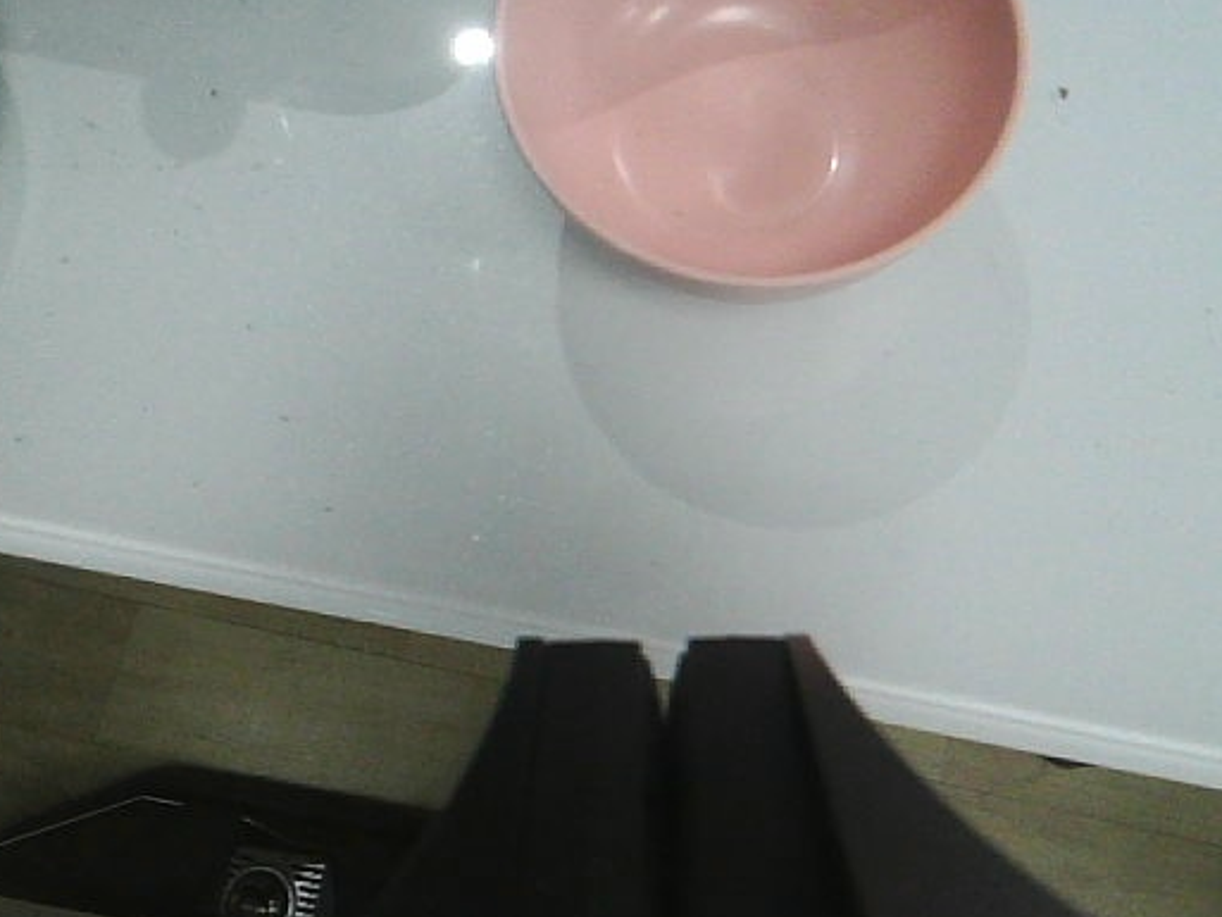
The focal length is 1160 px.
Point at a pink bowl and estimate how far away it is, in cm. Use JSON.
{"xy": [758, 63], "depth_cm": 34.2}
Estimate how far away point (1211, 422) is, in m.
0.323
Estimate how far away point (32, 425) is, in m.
0.321
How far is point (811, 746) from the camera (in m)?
0.089
